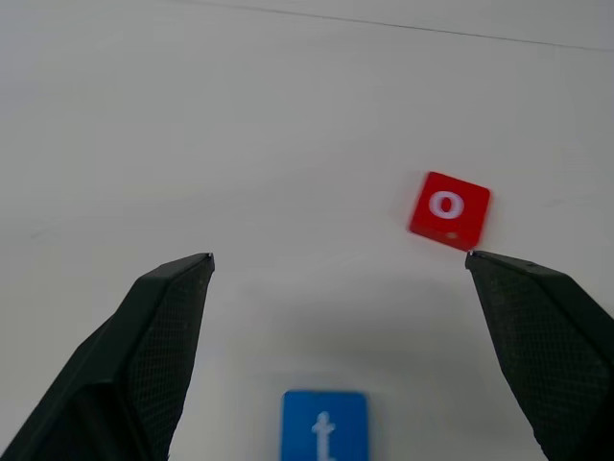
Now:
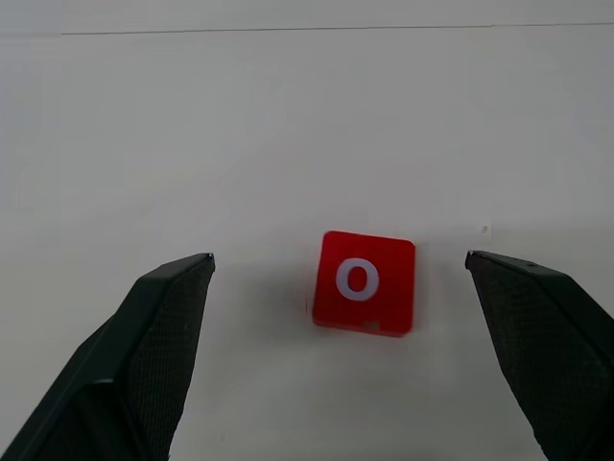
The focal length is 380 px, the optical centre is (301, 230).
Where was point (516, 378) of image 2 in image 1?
on the gripper
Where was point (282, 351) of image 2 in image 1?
[371, 258]
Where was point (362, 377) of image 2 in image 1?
[426, 290]
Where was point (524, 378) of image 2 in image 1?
on the gripper
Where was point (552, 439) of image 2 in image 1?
on the gripper
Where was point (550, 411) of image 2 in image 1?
on the gripper
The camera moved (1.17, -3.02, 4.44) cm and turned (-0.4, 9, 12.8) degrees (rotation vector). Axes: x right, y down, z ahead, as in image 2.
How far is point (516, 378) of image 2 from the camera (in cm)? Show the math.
Match in image 1: it moves with the camera, so can't triangulate
Estimated depth ~ 7.8 cm
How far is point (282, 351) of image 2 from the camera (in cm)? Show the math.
Match in image 1: (371, 258)
Lens distortion: small
Without the rotation = (371, 258) rotated by (0.4, -9, -12.8) degrees = (315, 246)
Disparity in y = 246 - 351 = -105 px
Pixels from centre = 246 - 230 = 16 px
Depth = (focal length * move down - pixels from centre * move ahead) / disparity = (380 * (-3.02) - 16 * 4.44) / (-105) = (-1147.6 - 71.04) / (-105) = -1218.64 / (-105) = 11.6 cm
